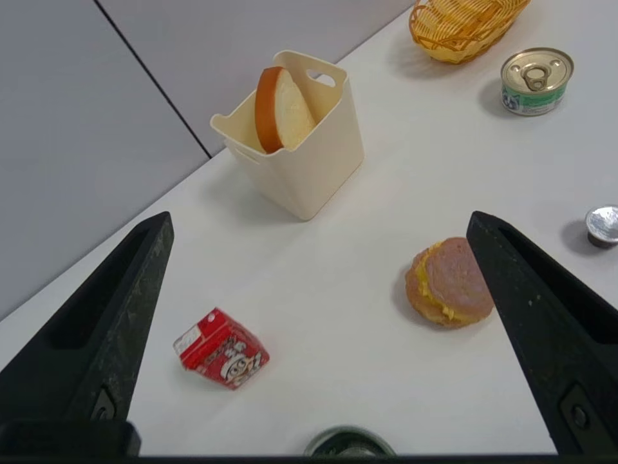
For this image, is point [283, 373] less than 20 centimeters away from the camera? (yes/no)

No

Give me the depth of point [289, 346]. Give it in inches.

Around 15.9 inches

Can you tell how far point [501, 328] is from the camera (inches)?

Around 14.1 inches

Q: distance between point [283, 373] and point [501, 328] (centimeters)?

Around 19.7 centimeters

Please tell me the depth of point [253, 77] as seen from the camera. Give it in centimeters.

Around 52.9 centimeters

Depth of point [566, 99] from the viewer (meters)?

Around 0.456 meters

